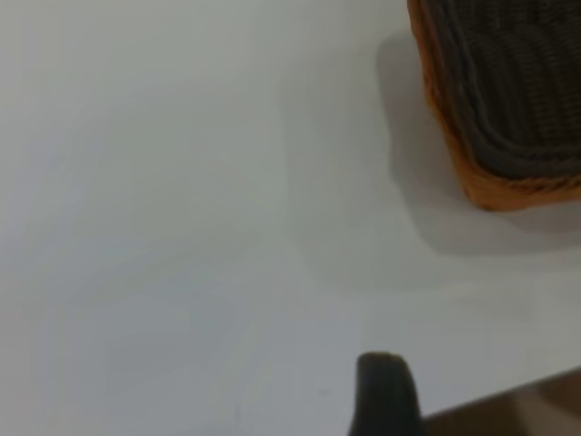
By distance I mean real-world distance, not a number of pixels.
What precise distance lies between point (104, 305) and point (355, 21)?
31.1 centimetres

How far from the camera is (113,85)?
24.88 inches

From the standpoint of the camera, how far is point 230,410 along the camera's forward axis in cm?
53.3

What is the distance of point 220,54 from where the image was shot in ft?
2.131

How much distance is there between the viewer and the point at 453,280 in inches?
22.82

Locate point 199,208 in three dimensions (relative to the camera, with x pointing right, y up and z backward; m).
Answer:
(-0.067, 0.007, -0.593)

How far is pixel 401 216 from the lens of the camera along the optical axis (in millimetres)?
598

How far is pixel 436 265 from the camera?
0.584 m

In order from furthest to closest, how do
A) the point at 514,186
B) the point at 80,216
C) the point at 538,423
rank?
the point at 538,423 → the point at 80,216 → the point at 514,186

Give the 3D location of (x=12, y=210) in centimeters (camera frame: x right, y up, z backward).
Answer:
(-20.2, 0.6, -58.4)

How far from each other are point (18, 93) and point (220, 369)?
0.887 ft

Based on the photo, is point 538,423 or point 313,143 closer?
point 313,143

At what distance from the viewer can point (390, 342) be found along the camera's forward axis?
0.558m

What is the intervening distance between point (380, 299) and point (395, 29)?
0.776ft

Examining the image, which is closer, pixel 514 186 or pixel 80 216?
pixel 514 186

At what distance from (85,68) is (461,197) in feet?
1.017

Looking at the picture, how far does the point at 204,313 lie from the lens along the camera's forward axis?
0.560 metres

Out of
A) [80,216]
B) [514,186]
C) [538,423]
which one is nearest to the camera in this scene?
[514,186]

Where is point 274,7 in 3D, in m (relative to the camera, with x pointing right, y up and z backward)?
(-0.014, 0.176, -0.671)

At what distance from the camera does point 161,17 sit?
2.168 feet

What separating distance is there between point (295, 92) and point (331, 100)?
30mm

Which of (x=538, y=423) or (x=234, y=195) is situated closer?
(x=234, y=195)

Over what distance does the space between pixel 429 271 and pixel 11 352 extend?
11.69 inches
